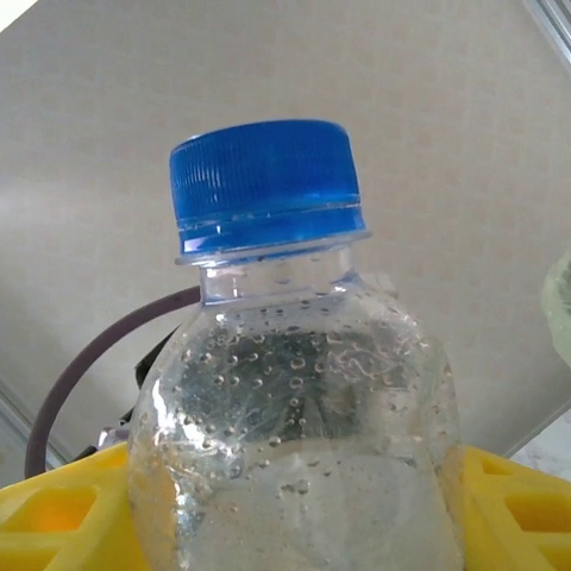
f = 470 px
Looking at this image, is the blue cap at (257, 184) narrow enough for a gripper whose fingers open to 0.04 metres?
yes
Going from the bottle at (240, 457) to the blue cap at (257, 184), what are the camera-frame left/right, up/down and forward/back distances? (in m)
right: 0.001 metres, up: 0.040 metres, forward: 0.015 metres
